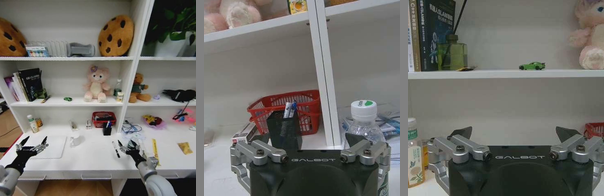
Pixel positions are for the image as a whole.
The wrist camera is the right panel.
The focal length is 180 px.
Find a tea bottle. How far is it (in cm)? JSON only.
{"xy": [412, 153], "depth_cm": 52.3}
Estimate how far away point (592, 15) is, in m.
0.609
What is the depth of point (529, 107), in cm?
74.4
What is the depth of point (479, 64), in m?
0.717
